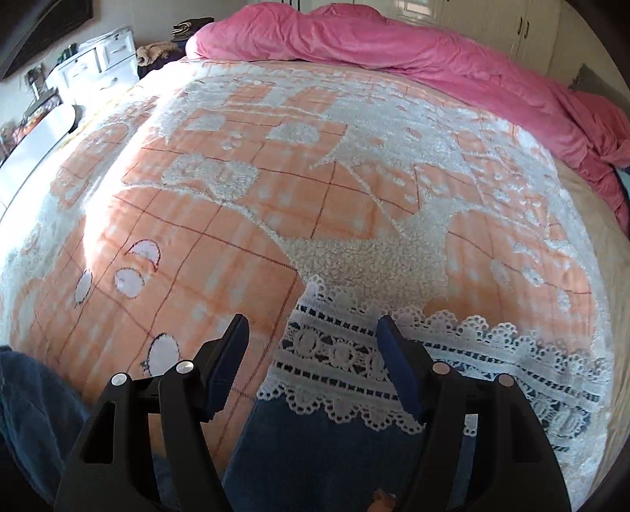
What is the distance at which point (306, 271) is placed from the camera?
145 millimetres

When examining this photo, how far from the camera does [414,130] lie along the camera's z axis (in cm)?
24.4

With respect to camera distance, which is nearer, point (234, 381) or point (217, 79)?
point (234, 381)

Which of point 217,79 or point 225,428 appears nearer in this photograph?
point 225,428

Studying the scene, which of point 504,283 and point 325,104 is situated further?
point 325,104

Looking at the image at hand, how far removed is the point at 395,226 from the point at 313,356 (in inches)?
4.16

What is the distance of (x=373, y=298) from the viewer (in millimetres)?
136

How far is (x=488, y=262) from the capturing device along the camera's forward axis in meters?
0.151

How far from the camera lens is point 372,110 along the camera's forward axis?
0.880 ft

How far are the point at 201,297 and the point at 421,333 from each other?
0.432 feet

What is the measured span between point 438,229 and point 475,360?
98mm

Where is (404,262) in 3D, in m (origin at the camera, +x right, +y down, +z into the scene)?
(0.060, 0.002, 0.149)

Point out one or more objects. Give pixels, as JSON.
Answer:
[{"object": "lace hem", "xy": [354, 370]}]

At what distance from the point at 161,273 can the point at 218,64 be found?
508 mm

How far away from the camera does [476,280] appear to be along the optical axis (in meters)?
0.143

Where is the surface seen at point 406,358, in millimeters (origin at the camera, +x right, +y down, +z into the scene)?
(34, 37, 79)

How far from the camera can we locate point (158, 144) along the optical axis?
9.01 inches

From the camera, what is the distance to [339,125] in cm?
23.7
